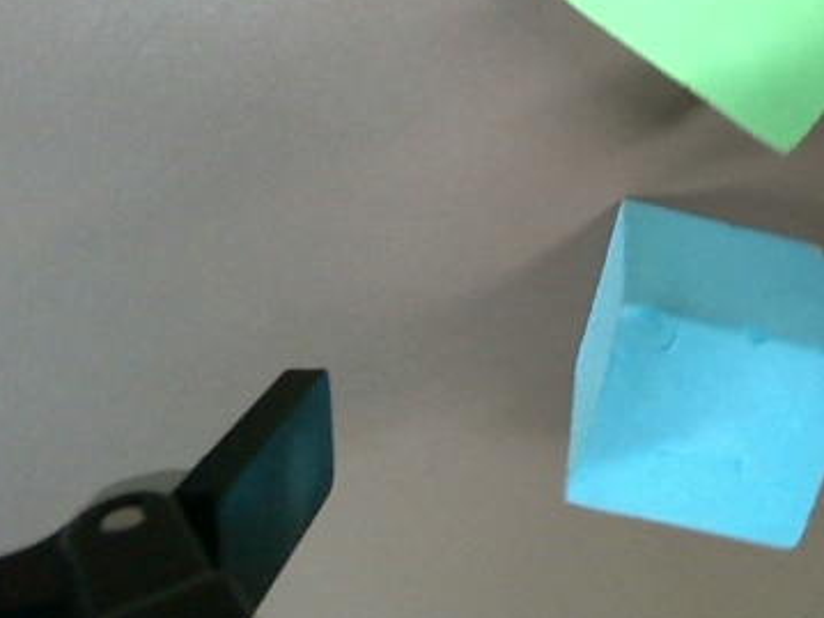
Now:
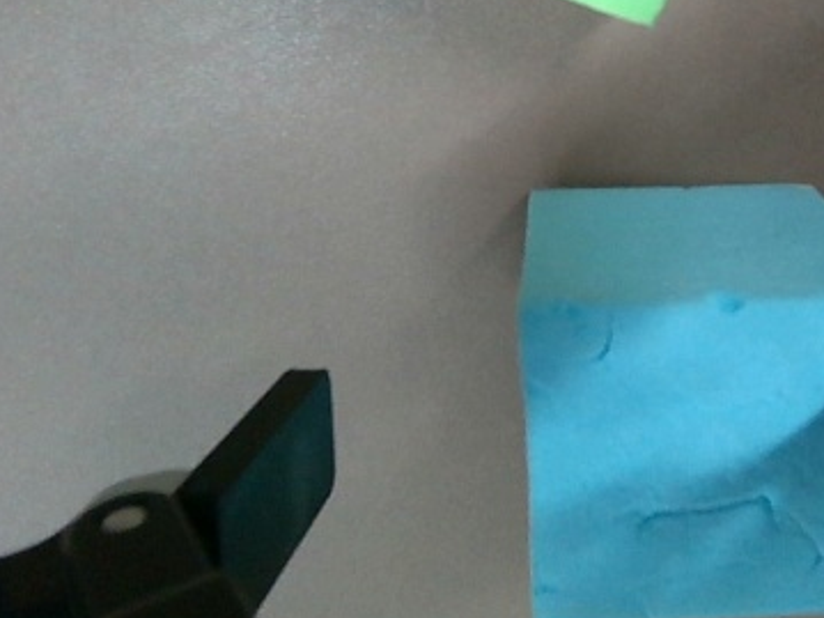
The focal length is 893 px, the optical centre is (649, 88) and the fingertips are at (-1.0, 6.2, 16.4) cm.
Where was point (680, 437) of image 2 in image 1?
[698, 409]
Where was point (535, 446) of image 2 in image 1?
[605, 389]
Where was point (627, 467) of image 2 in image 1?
[659, 418]
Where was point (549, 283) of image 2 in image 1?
[639, 286]
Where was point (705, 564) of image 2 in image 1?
[690, 490]
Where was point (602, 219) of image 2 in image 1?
[674, 239]
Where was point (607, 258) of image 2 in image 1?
[677, 276]
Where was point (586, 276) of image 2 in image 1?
[664, 287]
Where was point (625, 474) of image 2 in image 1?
[657, 422]
